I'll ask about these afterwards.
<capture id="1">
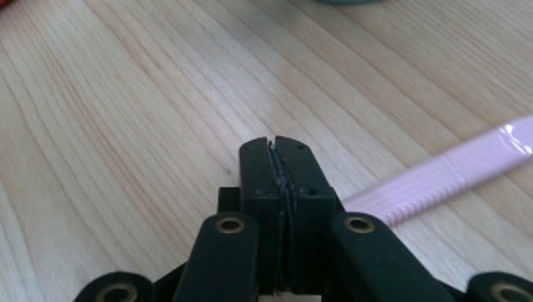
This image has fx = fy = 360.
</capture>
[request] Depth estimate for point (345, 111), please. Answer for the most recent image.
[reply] 4.9 in.
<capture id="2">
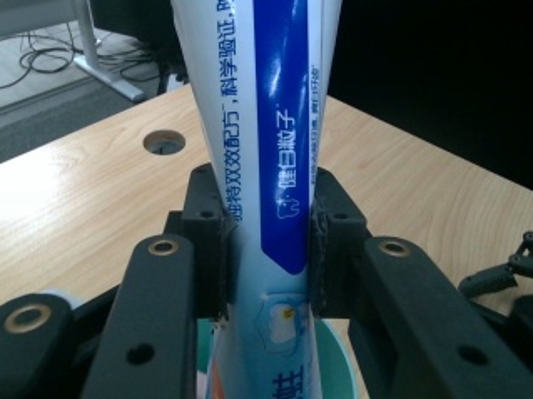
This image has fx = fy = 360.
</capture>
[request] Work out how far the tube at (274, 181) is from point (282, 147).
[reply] 0.3 in.
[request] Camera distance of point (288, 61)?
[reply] 3.0 in.
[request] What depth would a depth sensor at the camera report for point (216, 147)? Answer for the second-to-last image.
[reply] 4.8 in.
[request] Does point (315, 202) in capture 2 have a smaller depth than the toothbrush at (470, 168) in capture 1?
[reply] Yes.
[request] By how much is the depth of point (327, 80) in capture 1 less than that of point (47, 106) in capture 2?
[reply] 49.1 in.
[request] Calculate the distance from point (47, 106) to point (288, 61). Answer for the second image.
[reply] 63.4 in.
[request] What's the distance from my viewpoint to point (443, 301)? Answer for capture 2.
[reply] 2.5 in.
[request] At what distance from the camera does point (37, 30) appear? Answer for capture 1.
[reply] 6.0 in.
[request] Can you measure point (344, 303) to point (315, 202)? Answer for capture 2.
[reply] 0.9 in.
